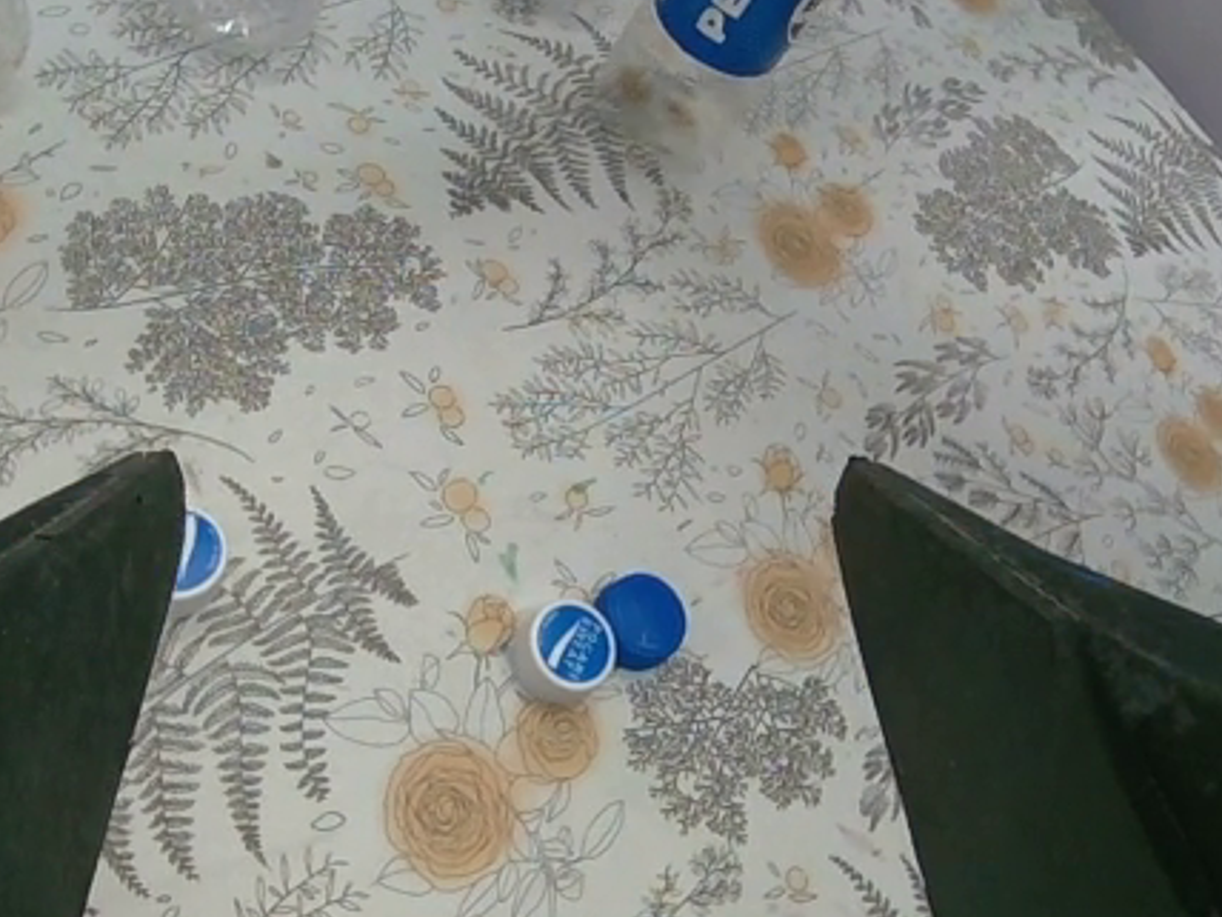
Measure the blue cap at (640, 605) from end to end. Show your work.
Actual span: about 3.0 cm
Opposite edges: (629, 574), (661, 663)
Span in the image = sqrt((661 - 629)^2 + (663 - 574)^2) = 95 px
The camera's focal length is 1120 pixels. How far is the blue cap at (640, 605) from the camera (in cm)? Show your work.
Distance from the camera = focal length * actual span / span in the image = 1120 * 3.0 / 95 = 35.4 cm
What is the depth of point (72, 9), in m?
0.41
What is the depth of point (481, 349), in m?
0.41
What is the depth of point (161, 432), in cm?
34.6
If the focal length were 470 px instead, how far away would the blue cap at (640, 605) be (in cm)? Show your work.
Distance from the camera = focal length * actual span / span in the image = 470 * 3.0 / 95 = 14.8 cm
